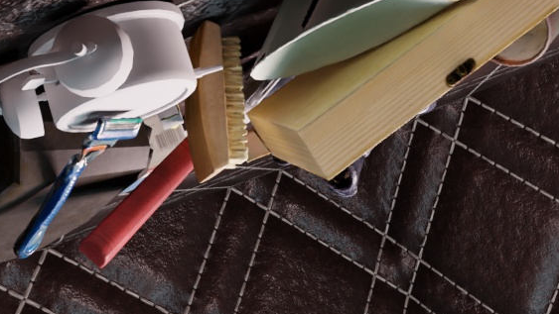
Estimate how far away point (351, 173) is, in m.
0.923
